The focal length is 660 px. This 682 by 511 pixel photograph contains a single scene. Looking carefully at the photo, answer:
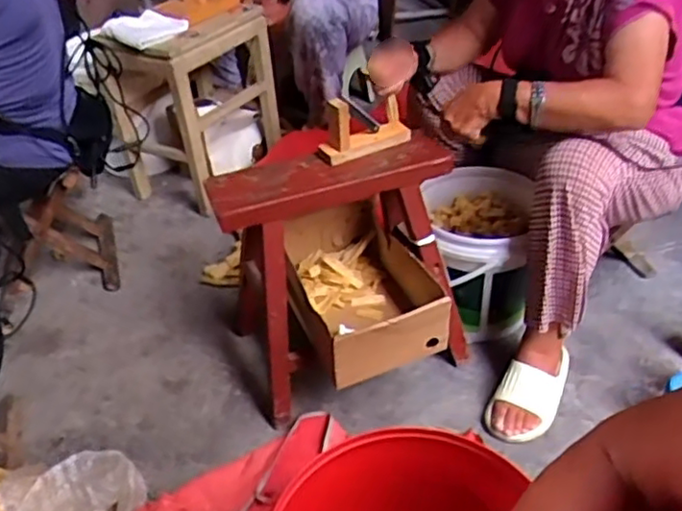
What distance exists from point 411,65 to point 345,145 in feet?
0.806

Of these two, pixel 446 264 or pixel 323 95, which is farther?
pixel 323 95

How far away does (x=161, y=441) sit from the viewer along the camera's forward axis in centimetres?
117.4

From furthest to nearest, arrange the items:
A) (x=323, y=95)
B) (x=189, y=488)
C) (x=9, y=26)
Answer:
(x=323, y=95) > (x=9, y=26) > (x=189, y=488)

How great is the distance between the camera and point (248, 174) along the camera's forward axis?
1.054 meters

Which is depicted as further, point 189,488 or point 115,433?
point 115,433

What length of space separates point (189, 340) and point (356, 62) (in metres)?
1.129

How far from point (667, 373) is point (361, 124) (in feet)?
2.357

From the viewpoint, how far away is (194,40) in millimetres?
1477

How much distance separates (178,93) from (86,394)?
0.720 m

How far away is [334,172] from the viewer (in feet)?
3.463

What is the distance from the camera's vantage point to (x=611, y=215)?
110.5cm

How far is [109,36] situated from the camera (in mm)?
1467

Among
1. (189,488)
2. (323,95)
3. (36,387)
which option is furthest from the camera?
(323,95)

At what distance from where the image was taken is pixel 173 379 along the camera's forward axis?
4.219 feet

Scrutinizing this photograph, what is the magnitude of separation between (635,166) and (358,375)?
587mm

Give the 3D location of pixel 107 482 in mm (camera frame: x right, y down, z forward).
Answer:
(-331, 322, 930)

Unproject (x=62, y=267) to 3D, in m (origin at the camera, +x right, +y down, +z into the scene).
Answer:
(-0.654, 0.028, 1.545)

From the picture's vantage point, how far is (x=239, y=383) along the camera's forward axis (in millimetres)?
1255

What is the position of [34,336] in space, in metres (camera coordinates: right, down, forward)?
(-0.654, 0.173, 1.400)

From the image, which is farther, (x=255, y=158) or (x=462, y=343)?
(x=255, y=158)

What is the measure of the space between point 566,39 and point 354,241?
1.766 ft

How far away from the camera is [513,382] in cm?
118.6
